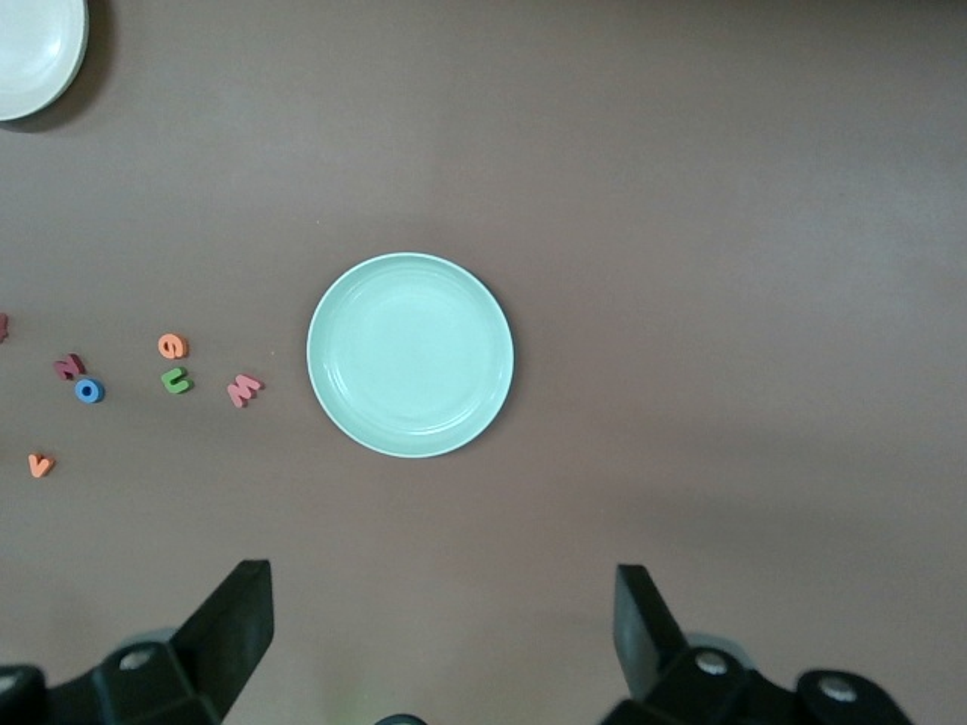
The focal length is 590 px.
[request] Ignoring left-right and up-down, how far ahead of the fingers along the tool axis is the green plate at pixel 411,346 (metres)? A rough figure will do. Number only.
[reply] 0.42
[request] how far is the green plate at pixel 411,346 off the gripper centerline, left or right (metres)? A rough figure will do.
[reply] left by 0.06
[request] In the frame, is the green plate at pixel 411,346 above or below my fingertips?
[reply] above
